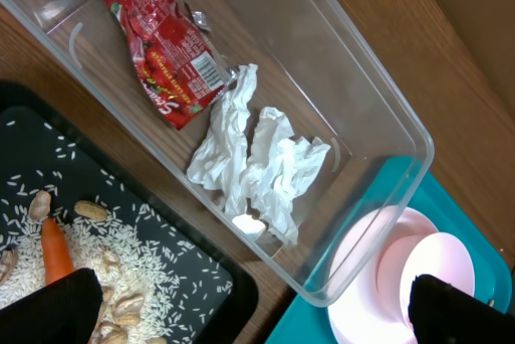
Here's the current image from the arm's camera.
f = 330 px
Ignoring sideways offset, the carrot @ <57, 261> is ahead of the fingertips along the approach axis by 4.6 inches.
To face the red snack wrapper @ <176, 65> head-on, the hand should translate 2.7 inches left and 1.2 inches up.
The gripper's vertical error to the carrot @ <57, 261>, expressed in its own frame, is 3.8 inches down.
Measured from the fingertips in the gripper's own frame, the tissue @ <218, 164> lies 1.3 inches left, 2.1 inches down and 7.8 inches forward.
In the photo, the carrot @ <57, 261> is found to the left of the gripper.
